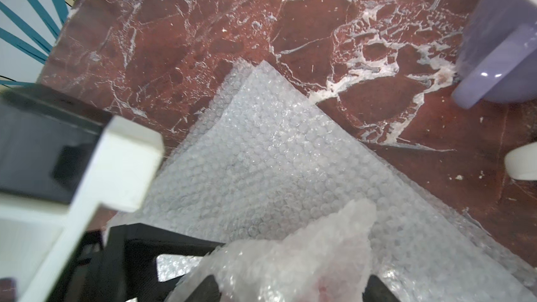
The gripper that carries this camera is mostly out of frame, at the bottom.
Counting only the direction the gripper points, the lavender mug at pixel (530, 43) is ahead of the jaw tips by 7 cm.
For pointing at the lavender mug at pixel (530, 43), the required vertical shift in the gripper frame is up.
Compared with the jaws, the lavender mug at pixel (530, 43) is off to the right.
